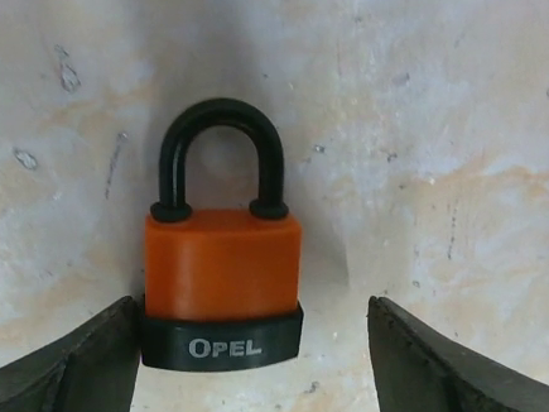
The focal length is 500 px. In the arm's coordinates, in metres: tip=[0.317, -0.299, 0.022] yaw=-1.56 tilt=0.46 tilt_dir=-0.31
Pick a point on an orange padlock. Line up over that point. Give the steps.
Orange padlock: at (222, 266)
Spot straight below the gripper: (255, 310)
Error right in the picture ≈ -0.010 m
Error up in the picture ≈ 0.022 m
Picture right, in the arm's axes = (cos(yaw), sin(yaw)) = (cos(-1.56), sin(-1.56)) = (0.011, -1.000)
Picture up, in the arm's axes = (-sin(yaw), cos(yaw)) = (1.000, 0.011)
Move = error right * picture right + error up * picture up = -0.010 * (0.011, -1.000) + 0.022 * (1.000, 0.011) = (0.022, 0.010) m
Goal = tip + move = (0.317, -0.299) + (0.022, 0.010) = (0.339, -0.289) m
Distance to move = sqrt(0.022^2 + 0.010^2) = 0.024 m
Lined up before moving (within 0.02 m)? 0.024 >= 0.02, so no
